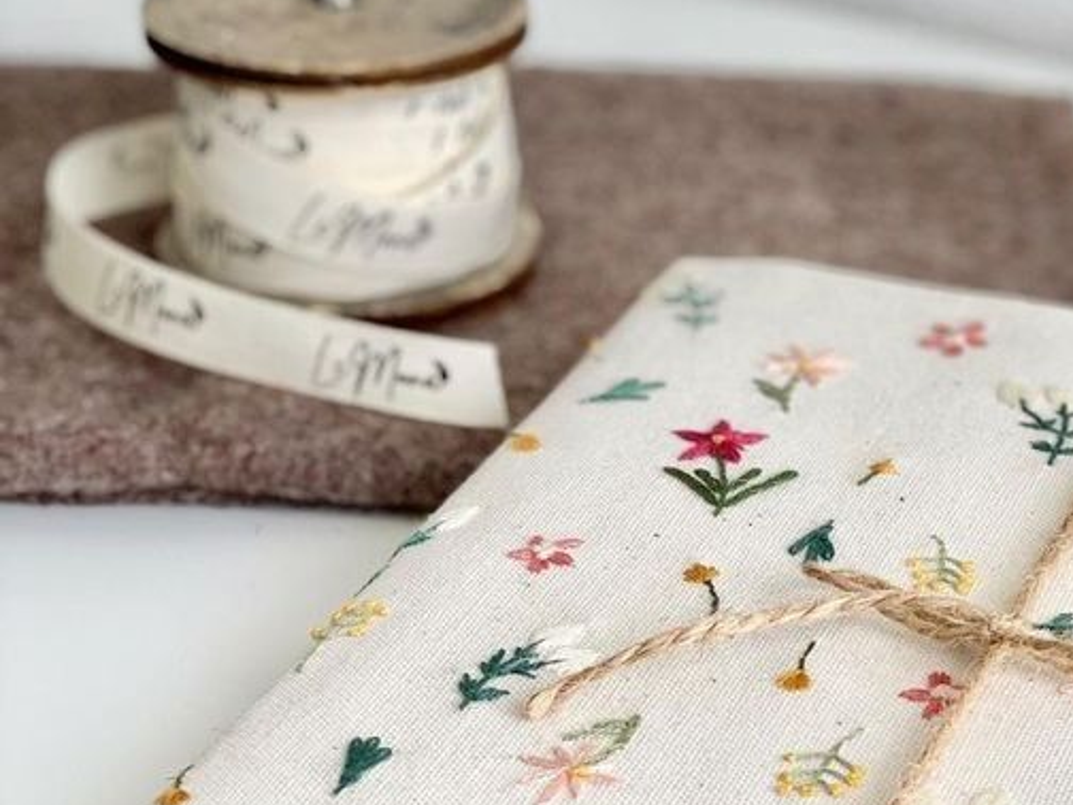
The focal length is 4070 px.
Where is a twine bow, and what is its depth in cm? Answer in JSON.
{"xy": [944, 627], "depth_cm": 59.7}
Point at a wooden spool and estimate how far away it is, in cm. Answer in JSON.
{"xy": [348, 52], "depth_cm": 71.9}
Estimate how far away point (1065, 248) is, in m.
0.800
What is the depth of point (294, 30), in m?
0.728
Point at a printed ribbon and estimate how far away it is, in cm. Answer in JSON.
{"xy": [299, 235], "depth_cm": 73.4}
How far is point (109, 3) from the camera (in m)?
0.919
